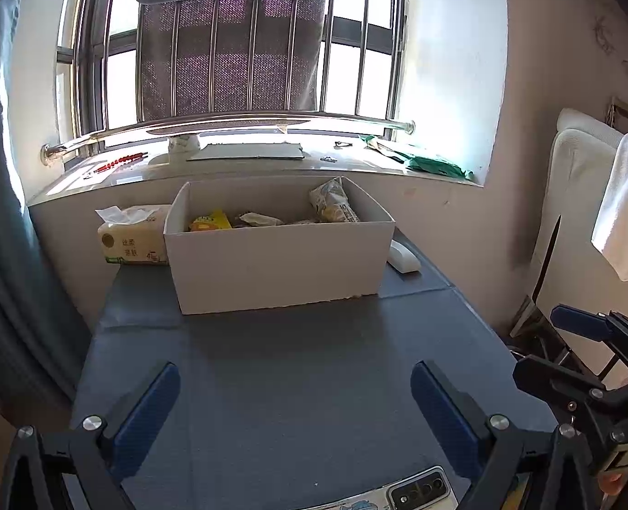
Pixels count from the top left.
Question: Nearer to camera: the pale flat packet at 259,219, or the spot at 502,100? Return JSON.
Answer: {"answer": "pale flat packet at 259,219"}

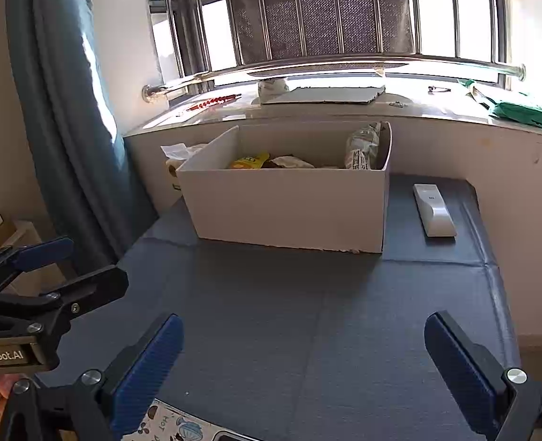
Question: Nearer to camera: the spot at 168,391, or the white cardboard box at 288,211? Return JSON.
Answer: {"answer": "spot at 168,391"}

